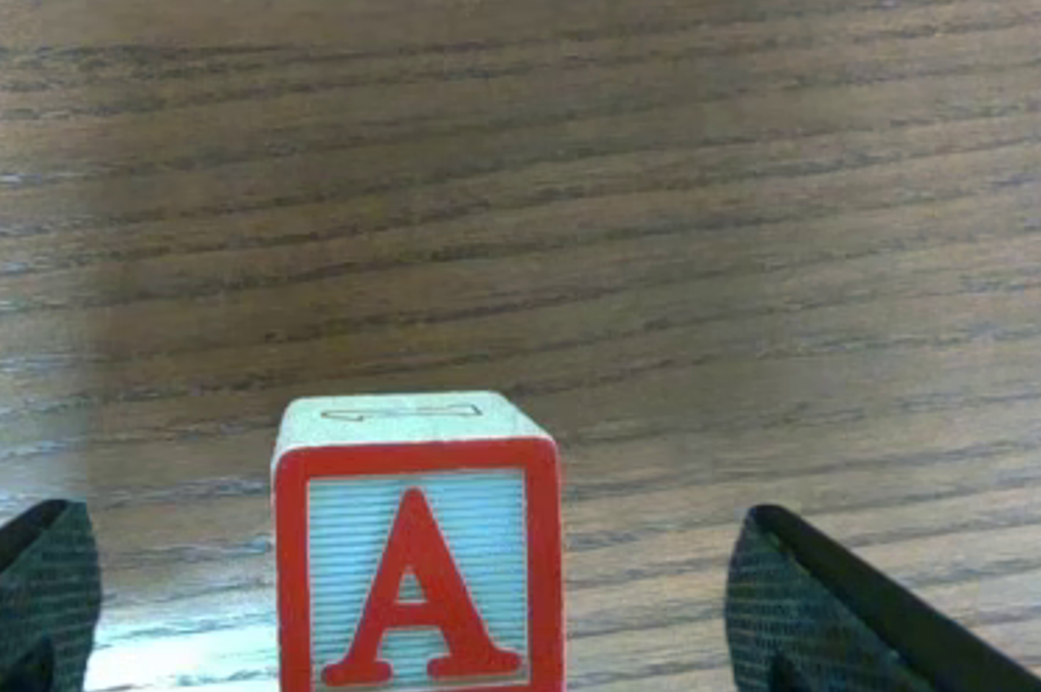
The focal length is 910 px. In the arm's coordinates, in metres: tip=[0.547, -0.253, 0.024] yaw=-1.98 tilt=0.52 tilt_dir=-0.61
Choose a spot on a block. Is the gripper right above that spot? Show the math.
Block: pixel (414, 475)
Where the gripper would land: (397, 549)
Gap right in the picture ≈ 0.001 m
Gap up in the picture ≈ 0.008 m
Picture right, in the arm's axes = (cos(yaw), sin(yaw)) = (cos(-1.98), sin(-1.98)) = (-0.398, -0.917)
Picture up, in the arm's axes = (-sin(yaw), cos(yaw)) = (0.917, -0.398)
Move = gap right × picture right + gap up × picture up = 0.001 × (-0.398, -0.917) + 0.008 × (0.917, -0.398) = (0.007, -0.004) m
Goal = tip + move = (0.547, -0.253) + (0.007, -0.004) = (0.554, -0.257) m
Distance to move = √(0.007² + (-0.004)²) = 0.008 m
Lined up (within 0.02 m)? 0.008 < 0.02, so yes
